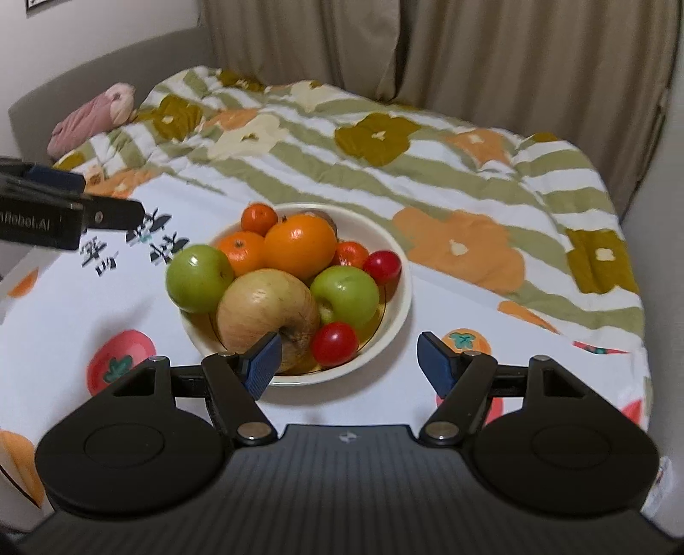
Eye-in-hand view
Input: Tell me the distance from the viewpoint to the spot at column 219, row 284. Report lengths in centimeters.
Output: 21 cm
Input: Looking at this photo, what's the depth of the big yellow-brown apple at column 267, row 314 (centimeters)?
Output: 19 cm
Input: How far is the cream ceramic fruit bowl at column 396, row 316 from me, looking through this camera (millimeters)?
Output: 235 mm
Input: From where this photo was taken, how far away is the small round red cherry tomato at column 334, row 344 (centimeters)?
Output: 21 cm
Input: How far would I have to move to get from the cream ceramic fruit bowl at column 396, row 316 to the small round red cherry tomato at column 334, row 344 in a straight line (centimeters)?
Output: 6 cm
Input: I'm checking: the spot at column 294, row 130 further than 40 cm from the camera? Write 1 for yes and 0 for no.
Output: 1
